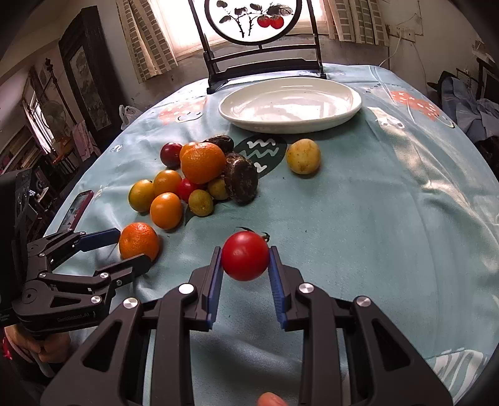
Query: how wide would u say the red tomato at (245, 253) is
(in centimeters) A rough figure will do. Digits only.
Result: 3
Query: Farther one, the white plate at (297, 105) or the red tomato at (245, 253)?
Result: white plate
